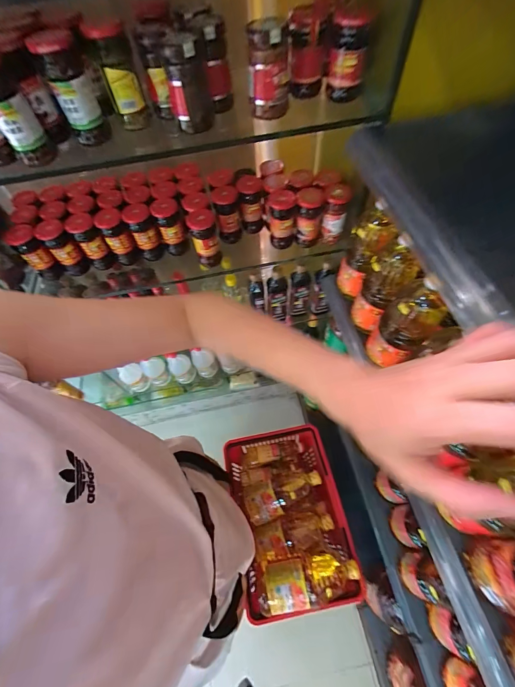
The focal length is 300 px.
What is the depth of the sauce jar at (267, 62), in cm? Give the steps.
Endpoints: (267, 17), (268, 120)
True span ≈ 17.7 cm
Span in the image = √((268 - 267)² + (120 - 17)²) = 103 px
Distance = focal length · true span / span in the image = 300 · 17.7 / 103 = 51.6 cm
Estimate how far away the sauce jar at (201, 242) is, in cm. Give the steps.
Endpoints: (198, 210), (212, 267)
True span ≈ 14.9 cm
Span in the image = √((212 - 198)² + (267 - 210)²) = 59 px
Distance = focal length · true span / span in the image = 300 · 14.9 / 59 = 75.8 cm
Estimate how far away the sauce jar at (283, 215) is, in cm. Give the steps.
Endpoints: (281, 189), (281, 250)
True span ≈ 15.6 cm
Span in the image = 250 - 189 = 61 px
Distance = focal length · true span / span in the image = 300 · 15.6 / 61 = 76.7 cm
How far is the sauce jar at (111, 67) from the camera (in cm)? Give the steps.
Endpoints: (99, 21), (145, 127)
True span ≈ 19.3 cm
Span in the image = √((145 - 99)² + (127 - 21)²) = 116 px
Distance = focal length · true span / span in the image = 300 · 19.3 / 116 = 49.9 cm
